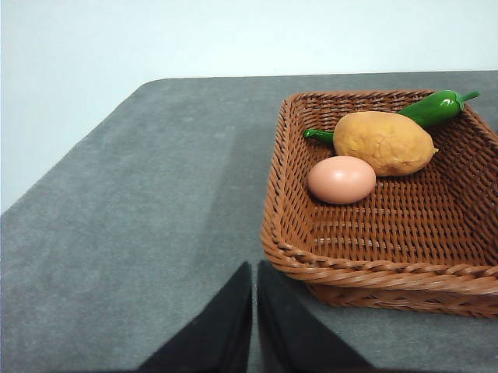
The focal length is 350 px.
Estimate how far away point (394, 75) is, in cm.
67.1
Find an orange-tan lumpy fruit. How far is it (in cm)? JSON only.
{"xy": [384, 142], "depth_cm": 32.2}
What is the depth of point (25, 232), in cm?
32.6
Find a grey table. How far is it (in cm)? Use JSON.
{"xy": [141, 217], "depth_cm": 33.7}
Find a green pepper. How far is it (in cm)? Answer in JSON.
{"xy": [433, 108], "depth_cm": 36.3}
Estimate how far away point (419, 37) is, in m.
0.649
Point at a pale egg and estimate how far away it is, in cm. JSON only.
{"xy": [341, 179], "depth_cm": 30.0}
